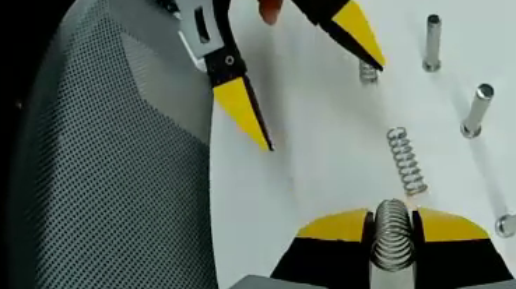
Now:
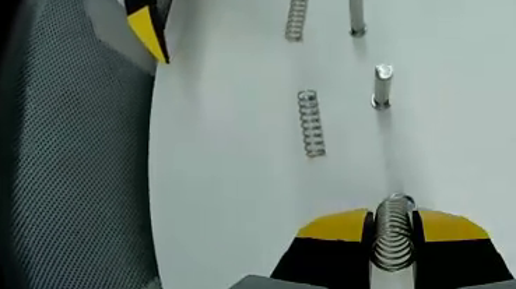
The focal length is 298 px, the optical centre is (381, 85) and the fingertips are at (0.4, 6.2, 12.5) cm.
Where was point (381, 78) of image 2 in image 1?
[480, 99]
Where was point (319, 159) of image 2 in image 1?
[419, 195]
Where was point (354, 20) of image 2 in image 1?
[430, 55]
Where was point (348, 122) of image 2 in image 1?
[442, 153]
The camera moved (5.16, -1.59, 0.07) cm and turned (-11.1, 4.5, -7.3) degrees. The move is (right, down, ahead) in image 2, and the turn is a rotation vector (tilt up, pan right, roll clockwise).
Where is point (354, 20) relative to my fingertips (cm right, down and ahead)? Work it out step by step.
In image 1: (430, 55)
Lens distortion: small
Corrected for the turn = (430, 55) rotated by (11.1, -4.5, 7.3) degrees = (415, 1)
Shift in x = 415 − 354 = 61 px
Pixels from centre = 415 − 381 = 34 px
Depth = (focal length × move right − pixels from centre × move ahead) / shift = (298 × 5.16 − 34 × 0.07) / 61 = (1537.68 − 2.38) / 61 = 1535.3 / 61 = 25.2 cm
Right of the camera ≈ -2.4 cm
Down from the camera ≈ -5.6 cm
From the fingertips = (right, down, depth) − fingertips = (-2.4, -5.6, 25.2) − (0.4, 6.2, 12.5) = (-2.8, -11.8, 12.7) cm
Would closing now pinch that exact spot? no
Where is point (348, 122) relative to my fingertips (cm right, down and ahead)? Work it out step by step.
In image 1: (442, 153)
Lens distortion: small
Corrected for the turn = (442, 153) rotated by (11.1, -4.5, 7.3) degrees = (412, 99)
Shift in x = 412 − 348 = 64 px
Pixels from centre = 412 − 381 = 31 px
Depth = (focal length × move right − pixels from centre × move ahead) / shift = (298 × 5.16 − 31 × 0.07) / 64 = (1537.68 − 2.17) / 64 = 1535.51 / 64 = 24.0 cm
Right of the camera = (x − centre x) × depth / focal length = (348 − 381) × 24.0 / 298 = -2.7 cm
Down from the camera = (y − centre y) × depth / focal length = (122 − 85) × 24.0 / 298 = 3.0 cm
From the fingertips = (right, down, depth) − fingertips = (-2.7, 3.0, 24.0) − (0.4, 6.2, 12.5) = (-3.1, -3.2, 11.5) cm
Would closing now pinch that exact spot? no
